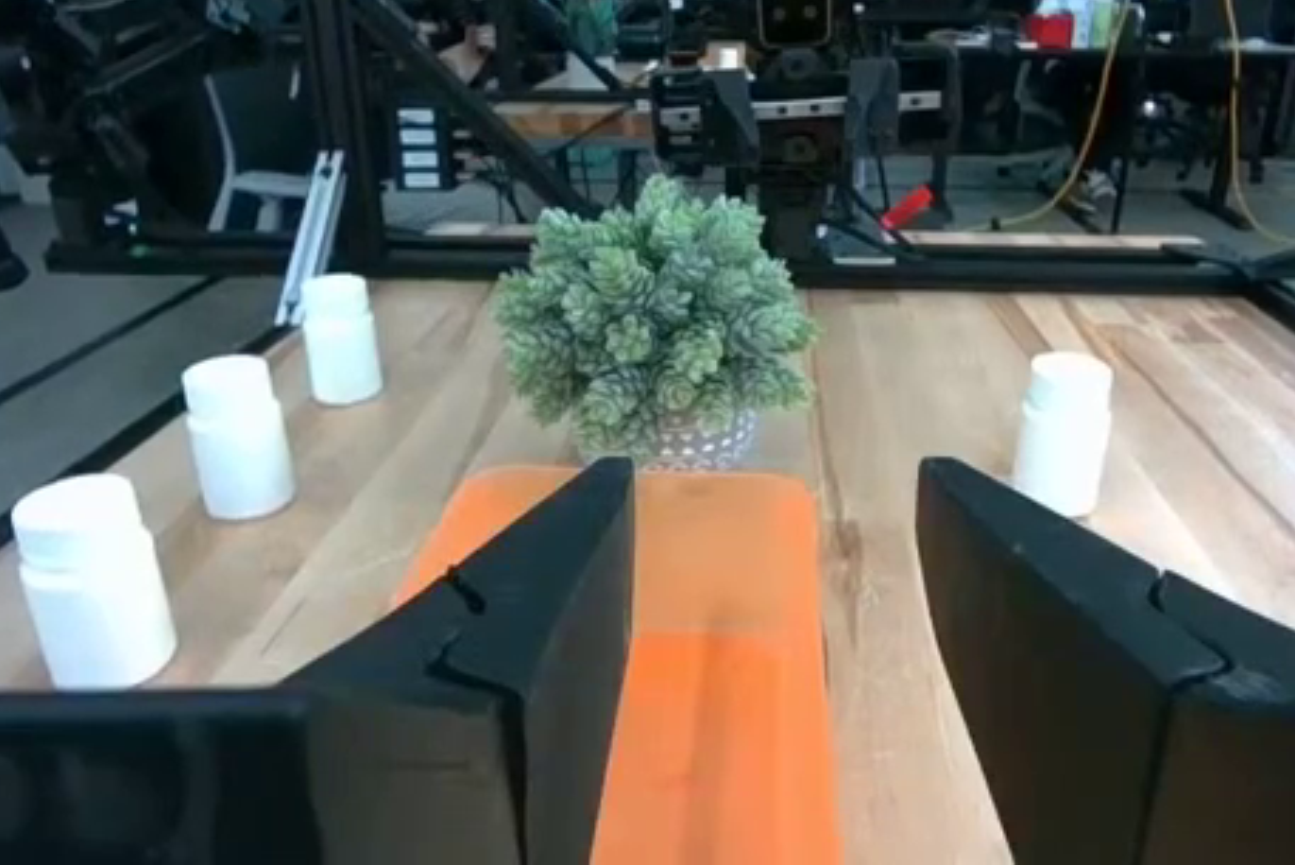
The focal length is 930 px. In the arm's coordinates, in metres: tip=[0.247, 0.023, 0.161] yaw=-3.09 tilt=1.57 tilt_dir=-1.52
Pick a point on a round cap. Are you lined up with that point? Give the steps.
Round cap: at (1069, 378)
Where the gripper would land if lowered straight down: below the picture
Error right in the picture ≈ 0.151 m
Error up in the picture ≈ 0.297 m
Picture right, in the arm's axes = (cos(yaw), sin(yaw)) = (cos(-3.09), sin(-3.09)) = (-0.999, -0.052)
Picture up, in the arm's axes = (-sin(yaw), cos(yaw)) = (0.052, -0.999)
Move = error right × picture right + error up × picture up = 0.151 × (-0.999, -0.052) + 0.297 × (0.052, -0.999) = (-0.135, -0.305) m
Target = tip + move = (0.247, 0.023) + (-0.135, -0.305) = (0.112, -0.282) m
Length of the move = √((-0.135)² + (-0.305)²) = 0.334 m
Lined up (within 0.02 m)? 0.334 ≥ 0.02, so no
